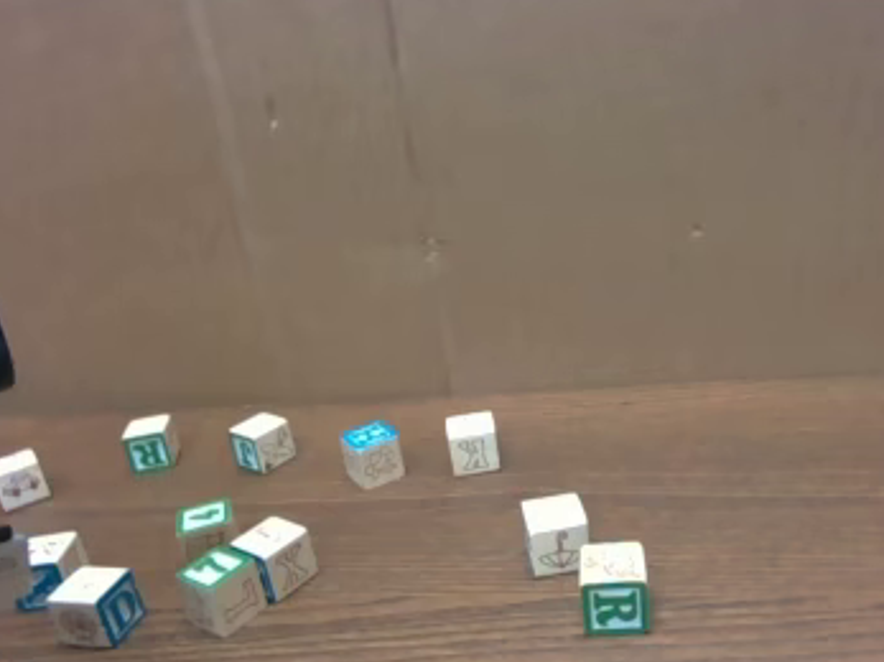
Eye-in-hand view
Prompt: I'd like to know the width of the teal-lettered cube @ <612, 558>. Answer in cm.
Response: 3.1 centimetres

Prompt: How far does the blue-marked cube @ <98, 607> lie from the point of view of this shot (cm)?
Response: 40.9 centimetres

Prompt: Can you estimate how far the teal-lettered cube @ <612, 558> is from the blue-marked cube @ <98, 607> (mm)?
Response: 254 millimetres

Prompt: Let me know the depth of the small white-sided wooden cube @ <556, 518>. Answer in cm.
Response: 41.9 centimetres

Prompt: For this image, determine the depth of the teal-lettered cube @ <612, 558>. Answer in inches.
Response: 15.0 inches

